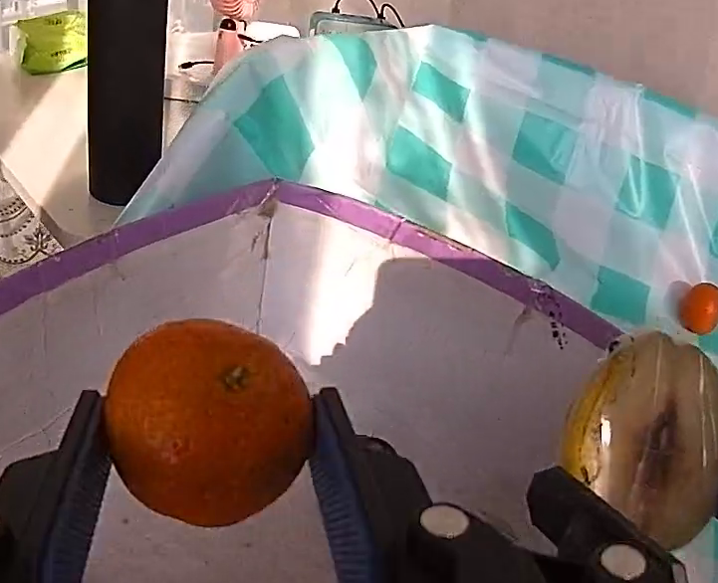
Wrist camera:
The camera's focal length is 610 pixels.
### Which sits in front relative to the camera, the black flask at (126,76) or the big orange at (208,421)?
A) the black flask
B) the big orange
B

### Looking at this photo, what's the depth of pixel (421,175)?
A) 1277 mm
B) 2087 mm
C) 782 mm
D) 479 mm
D

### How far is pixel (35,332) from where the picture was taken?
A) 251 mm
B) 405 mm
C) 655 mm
A

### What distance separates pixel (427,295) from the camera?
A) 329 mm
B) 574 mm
A

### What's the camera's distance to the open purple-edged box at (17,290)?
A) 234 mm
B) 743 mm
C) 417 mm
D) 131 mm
A

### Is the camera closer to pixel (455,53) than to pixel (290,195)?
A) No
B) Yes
A

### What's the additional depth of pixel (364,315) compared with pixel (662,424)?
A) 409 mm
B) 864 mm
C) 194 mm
C

